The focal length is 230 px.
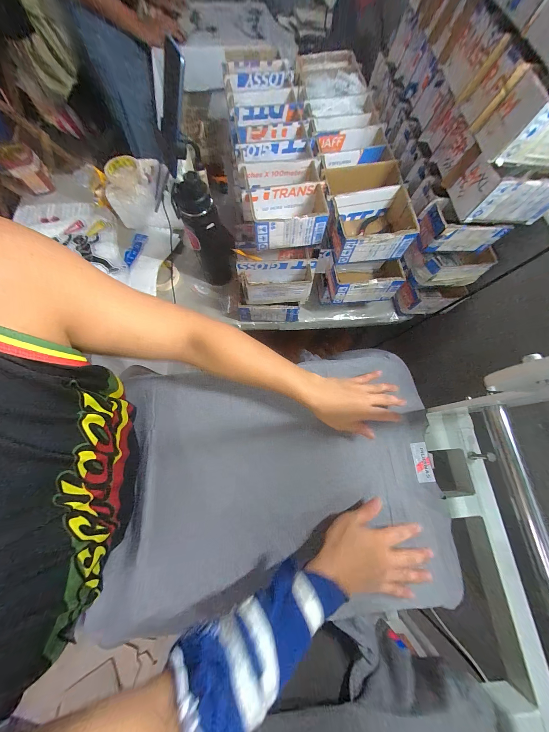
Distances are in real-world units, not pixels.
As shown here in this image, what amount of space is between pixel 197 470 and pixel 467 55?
869mm

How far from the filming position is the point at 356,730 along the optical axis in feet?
1.10

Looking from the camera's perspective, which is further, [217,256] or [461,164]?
[217,256]

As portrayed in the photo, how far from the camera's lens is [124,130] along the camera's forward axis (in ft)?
4.10

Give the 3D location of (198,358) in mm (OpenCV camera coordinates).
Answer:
(-109, -10, 338)

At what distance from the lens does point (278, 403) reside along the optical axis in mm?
443

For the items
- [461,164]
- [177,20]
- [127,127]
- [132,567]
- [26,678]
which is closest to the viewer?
[26,678]

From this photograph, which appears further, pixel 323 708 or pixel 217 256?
pixel 217 256

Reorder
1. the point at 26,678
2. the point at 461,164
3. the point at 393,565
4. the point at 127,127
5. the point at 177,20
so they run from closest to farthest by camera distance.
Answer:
the point at 26,678, the point at 393,565, the point at 461,164, the point at 177,20, the point at 127,127

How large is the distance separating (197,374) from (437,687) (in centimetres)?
65.5

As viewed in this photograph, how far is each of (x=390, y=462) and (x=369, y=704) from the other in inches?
14.08

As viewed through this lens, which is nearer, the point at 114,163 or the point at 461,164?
the point at 461,164

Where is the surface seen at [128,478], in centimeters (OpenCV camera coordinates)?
(-25.3, 19.6, 40.5)

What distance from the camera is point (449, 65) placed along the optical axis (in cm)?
44.6

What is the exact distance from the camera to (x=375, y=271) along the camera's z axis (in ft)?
2.02

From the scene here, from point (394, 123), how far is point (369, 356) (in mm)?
588

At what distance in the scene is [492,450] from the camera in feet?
1.64

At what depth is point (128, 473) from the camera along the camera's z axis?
0.41 meters

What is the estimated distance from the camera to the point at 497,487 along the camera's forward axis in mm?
488

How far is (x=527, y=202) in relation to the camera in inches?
16.24

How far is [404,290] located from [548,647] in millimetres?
731

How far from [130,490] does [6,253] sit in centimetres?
38.1

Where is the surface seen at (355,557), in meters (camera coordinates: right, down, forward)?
(0.114, 0.269, 0.326)
